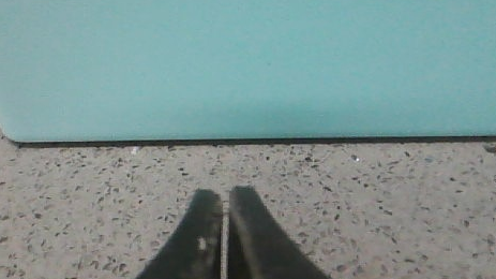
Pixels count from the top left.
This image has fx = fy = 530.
1. alignment move for the large turquoise-blue rectangular box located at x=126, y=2? Use centimetres. Roughly is fine. Just the number. Use signs: + is right and down.
(-3, -4)
2. How far in the gripper's pointing direction does the large turquoise-blue rectangular box lie beyond the fingertips? Use centimetres. Roughly is fine. Just the number.
8
